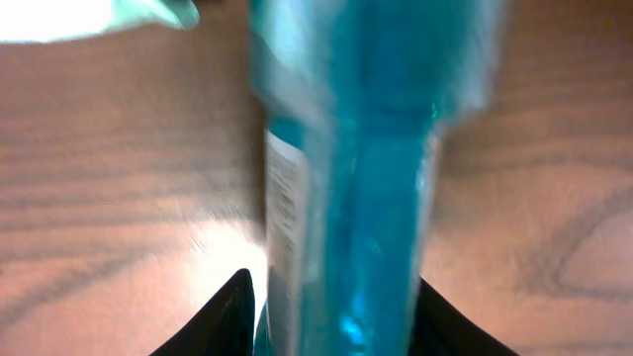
### right shift needed to reach the pale green packet? Reply YES or NO.
NO

### Estimate the camera's range to the pale green packet. Report lengths in centimetres.
10

